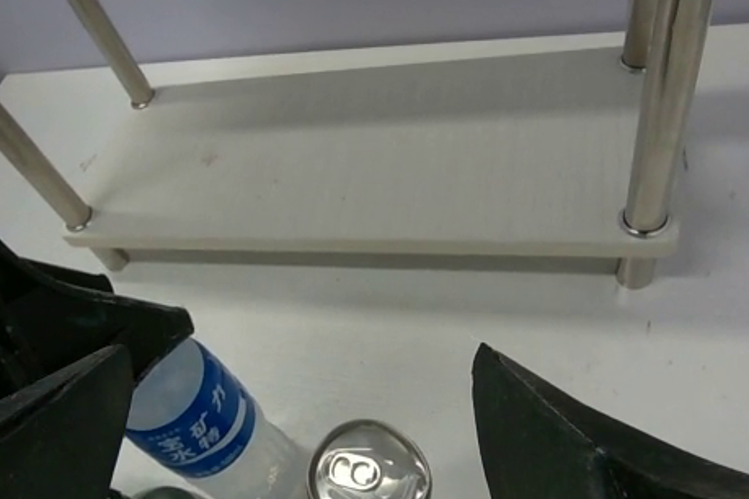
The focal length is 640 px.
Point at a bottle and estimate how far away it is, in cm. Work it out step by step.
Pixel: (195, 418)
Edge pixels: (183, 475), (256, 403)
Apparent span = sqrt((256 - 183)**2 + (475 - 403)**2) = 103 px
Real span ~ 5.8 cm
Distance from the camera = focal length * real span / apparent span = 640 * 5.8 / 103 = 36.0 cm
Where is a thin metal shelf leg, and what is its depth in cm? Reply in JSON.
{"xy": [651, 173], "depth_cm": 37.1}
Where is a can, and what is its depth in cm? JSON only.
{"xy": [367, 472], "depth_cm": 29.2}
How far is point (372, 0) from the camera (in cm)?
66.0
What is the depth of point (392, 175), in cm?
50.3
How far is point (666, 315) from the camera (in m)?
0.446
